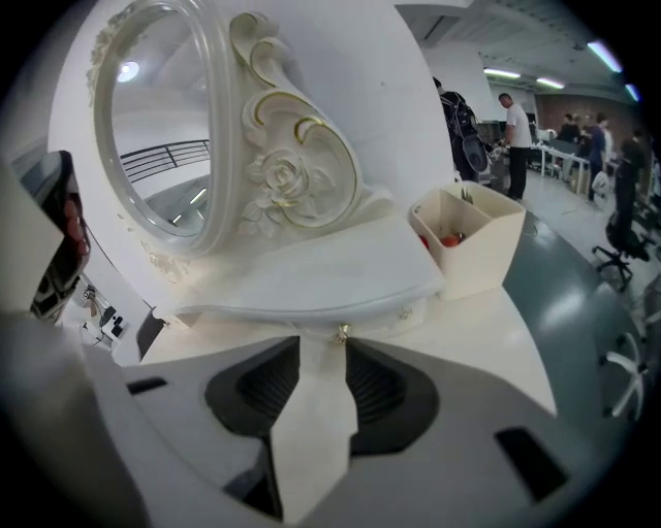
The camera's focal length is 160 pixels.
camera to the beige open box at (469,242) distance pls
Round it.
Depth: 12 centimeters.
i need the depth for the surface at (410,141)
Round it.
Roughly 16 centimeters from the viewpoint.
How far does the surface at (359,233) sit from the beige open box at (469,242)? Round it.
About 13 centimeters.
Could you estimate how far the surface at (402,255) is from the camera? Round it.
The depth is 14 centimeters.
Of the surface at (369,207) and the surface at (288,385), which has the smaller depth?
The surface at (288,385), by the look of it.
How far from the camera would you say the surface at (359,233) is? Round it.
It's about 20 centimeters away.
